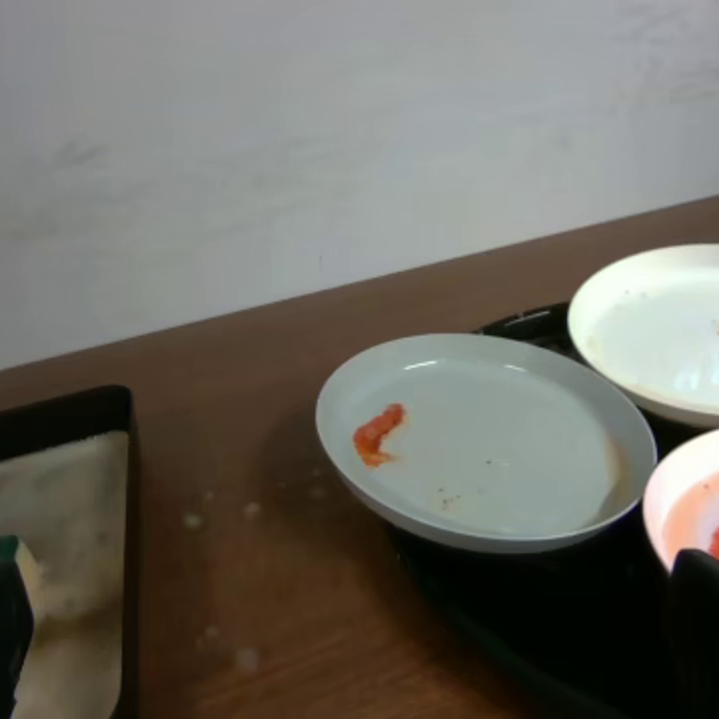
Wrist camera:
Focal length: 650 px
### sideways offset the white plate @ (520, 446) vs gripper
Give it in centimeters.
9.8 centimeters to the right.

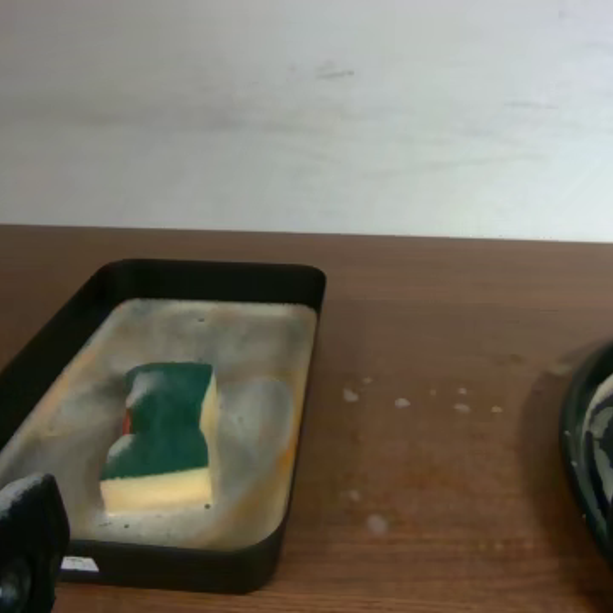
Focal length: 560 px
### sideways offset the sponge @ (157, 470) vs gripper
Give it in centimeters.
9.2 centimeters to the left.

